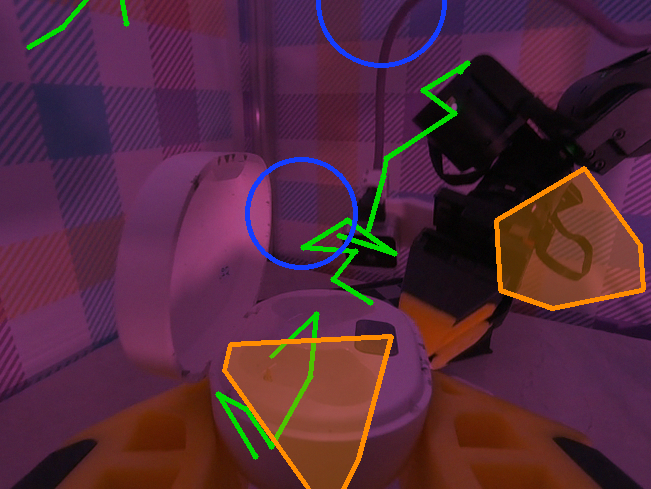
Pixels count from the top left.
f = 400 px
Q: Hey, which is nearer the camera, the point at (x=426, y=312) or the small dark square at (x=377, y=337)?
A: The small dark square at (x=377, y=337)
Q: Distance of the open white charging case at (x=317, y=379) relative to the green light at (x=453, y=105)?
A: 0.266 metres
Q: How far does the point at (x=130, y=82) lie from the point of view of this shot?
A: 0.565 metres
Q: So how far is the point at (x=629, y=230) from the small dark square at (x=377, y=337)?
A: 0.709 metres
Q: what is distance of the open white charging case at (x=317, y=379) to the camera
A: 0.065 metres
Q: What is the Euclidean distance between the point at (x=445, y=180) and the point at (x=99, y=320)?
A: 0.517 metres
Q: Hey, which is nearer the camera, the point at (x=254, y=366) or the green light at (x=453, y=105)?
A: The point at (x=254, y=366)
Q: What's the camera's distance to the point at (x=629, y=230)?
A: 0.610 metres
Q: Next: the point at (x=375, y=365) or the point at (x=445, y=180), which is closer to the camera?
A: The point at (x=375, y=365)
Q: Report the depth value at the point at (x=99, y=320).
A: 0.574 metres
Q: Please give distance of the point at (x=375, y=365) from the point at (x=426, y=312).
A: 0.165 metres
